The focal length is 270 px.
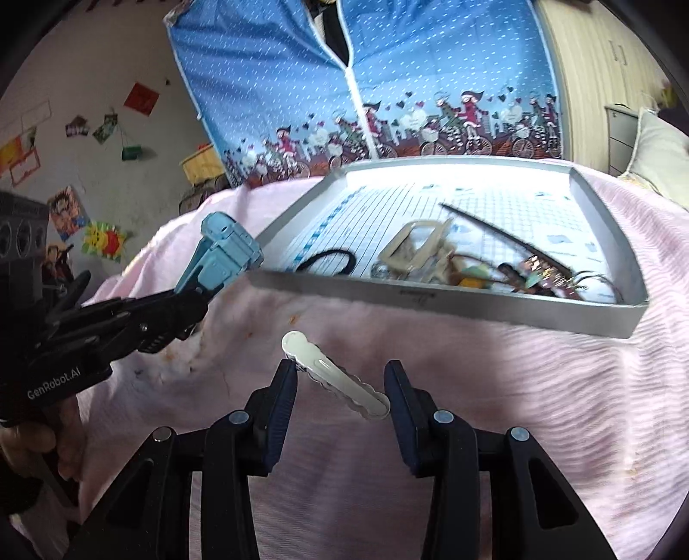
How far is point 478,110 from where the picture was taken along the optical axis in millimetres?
632

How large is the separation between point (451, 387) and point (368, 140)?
96.5 cm

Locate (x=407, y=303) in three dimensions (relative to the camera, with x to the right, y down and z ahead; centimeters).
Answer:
(4.5, 0.2, 17.3)

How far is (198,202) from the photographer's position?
47.39 inches

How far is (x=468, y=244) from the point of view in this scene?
0.205m

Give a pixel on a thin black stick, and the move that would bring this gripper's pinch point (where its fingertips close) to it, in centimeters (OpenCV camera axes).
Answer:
[508, 237], offset (14.3, -9.0, 6.0)

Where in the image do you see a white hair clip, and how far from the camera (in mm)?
(332, 375), 109 mm

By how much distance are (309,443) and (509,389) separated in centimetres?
10.7

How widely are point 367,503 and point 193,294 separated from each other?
0.135 m

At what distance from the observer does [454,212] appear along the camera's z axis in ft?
0.815

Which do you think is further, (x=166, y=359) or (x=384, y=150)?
(x=384, y=150)

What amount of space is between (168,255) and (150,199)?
2009 millimetres

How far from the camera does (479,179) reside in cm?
28.8

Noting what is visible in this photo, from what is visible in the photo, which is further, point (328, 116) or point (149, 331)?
point (328, 116)

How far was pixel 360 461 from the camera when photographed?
10.8 cm

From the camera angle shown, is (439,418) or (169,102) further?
(169,102)

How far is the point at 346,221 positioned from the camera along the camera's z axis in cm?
29.7

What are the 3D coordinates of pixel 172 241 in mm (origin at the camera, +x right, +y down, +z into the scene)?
(-316, -112, 417)

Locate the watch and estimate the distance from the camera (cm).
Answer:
[228,250], 13.0 cm

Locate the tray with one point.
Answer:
(473, 312)

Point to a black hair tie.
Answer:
(327, 262)

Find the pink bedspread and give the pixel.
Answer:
[517, 409]

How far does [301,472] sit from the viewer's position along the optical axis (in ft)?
0.360
